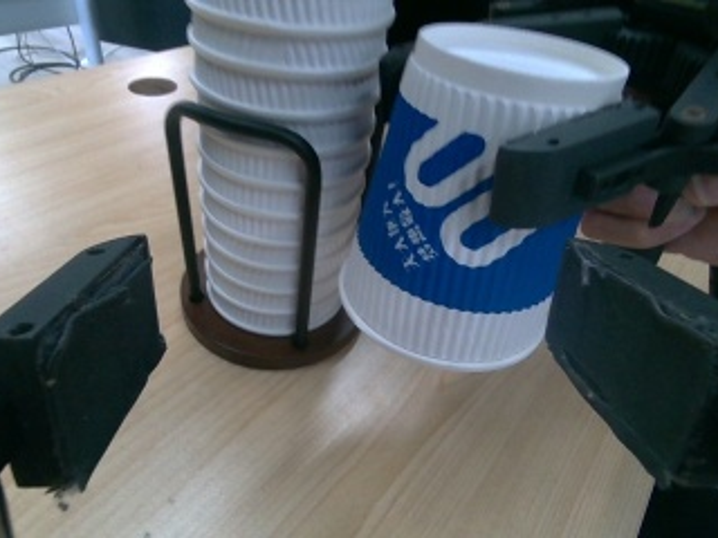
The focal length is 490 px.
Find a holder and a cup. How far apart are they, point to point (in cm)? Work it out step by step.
Holder: pixel (252, 350), depth ≈ 24.7 cm
Cup: pixel (447, 276), depth ≈ 14.0 cm
Difference in the image plane ≈ 8.1 cm
Depth difference = 24.7 - 14.0 = 10.7 cm
Distance = √(difference in the image plane² + depth difference²) = √(8.1² + 10.7²) = 13.4 cm
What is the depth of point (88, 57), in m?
1.790
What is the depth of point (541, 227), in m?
0.128
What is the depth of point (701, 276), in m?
0.351
